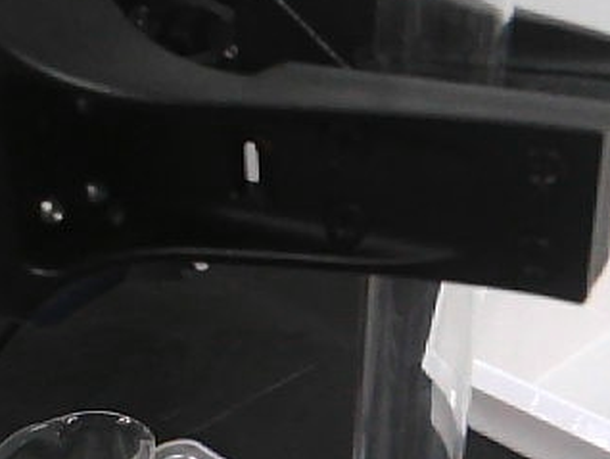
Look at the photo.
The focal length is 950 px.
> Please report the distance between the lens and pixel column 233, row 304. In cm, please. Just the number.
84.4
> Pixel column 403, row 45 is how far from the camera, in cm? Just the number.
12.8
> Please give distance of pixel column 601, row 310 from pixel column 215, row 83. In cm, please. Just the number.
60.2
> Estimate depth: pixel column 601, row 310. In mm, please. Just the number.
681
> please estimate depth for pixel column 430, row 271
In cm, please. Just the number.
12.3
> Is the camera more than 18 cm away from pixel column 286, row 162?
no
